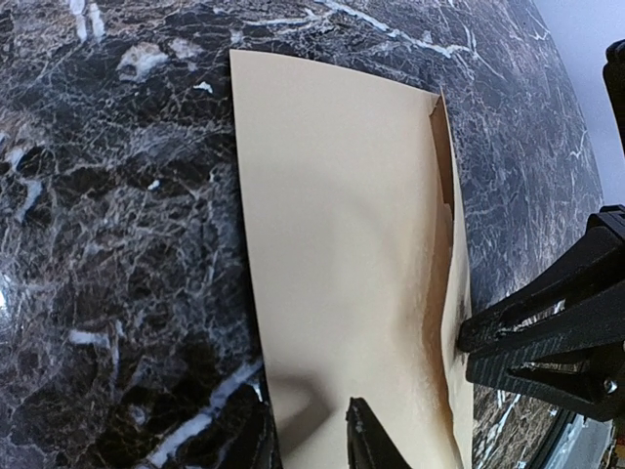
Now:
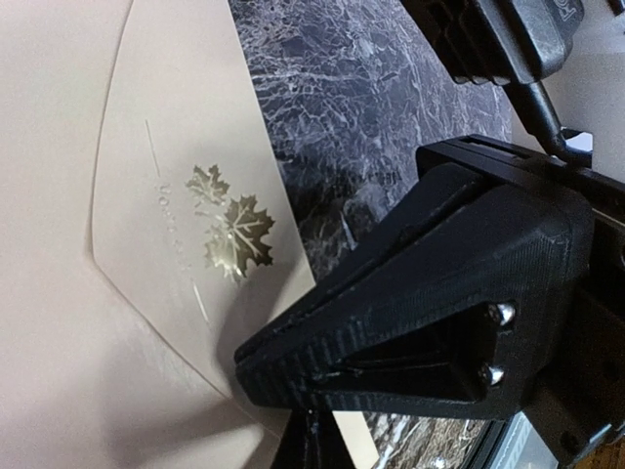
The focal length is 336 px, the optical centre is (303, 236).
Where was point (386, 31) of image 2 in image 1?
[511, 153]
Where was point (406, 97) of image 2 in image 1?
[521, 211]
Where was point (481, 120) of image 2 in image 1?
[562, 211]
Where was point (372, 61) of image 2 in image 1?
[505, 187]
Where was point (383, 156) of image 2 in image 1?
[507, 266]
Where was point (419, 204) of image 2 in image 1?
moved
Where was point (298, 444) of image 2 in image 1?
on the gripper
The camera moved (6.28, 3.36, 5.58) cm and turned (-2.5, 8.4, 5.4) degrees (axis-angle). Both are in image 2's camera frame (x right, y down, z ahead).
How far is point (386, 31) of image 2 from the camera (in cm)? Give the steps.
In image 1: (511, 153)
Lens distortion: too large to triangulate
Estimated depth ≈ 15.7 cm
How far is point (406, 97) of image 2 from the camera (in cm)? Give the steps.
In image 1: (521, 211)
Lens distortion: too large to triangulate
Estimated depth ≈ 15.8 cm
